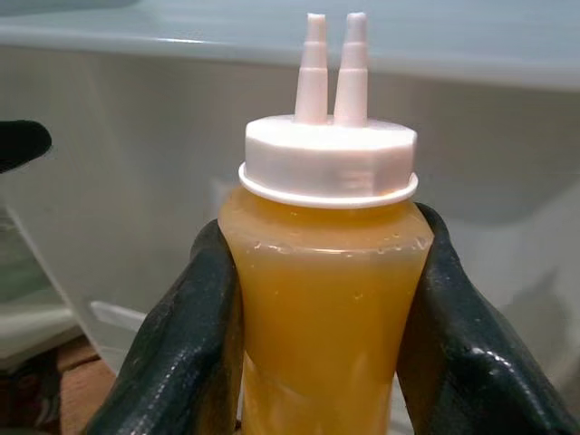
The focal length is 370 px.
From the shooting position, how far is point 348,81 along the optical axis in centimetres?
6.4

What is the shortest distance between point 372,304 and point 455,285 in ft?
0.047

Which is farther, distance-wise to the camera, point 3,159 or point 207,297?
point 3,159

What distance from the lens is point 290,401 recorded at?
7.4 centimetres

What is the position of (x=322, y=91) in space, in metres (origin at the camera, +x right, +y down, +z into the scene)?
(0.006, -0.023, 0.068)

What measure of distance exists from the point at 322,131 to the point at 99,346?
360mm

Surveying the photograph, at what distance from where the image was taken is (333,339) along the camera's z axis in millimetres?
66

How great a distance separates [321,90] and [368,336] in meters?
0.046

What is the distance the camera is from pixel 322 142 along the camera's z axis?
61mm

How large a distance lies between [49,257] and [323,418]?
27.9cm

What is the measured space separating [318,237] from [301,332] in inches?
0.72

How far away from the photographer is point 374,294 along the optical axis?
0.206 feet

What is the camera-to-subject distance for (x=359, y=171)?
61 millimetres

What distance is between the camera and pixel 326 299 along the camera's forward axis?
0.062m

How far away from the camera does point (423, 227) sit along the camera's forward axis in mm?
69

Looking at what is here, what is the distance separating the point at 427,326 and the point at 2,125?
0.195m

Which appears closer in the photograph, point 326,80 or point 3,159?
point 326,80

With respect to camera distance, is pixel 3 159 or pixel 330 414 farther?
pixel 3 159

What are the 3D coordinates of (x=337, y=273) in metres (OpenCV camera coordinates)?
(0.008, 0.010, 0.061)

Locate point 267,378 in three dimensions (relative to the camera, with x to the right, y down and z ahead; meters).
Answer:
(-0.004, 0.033, 0.074)

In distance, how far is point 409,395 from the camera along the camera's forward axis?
7.0 centimetres
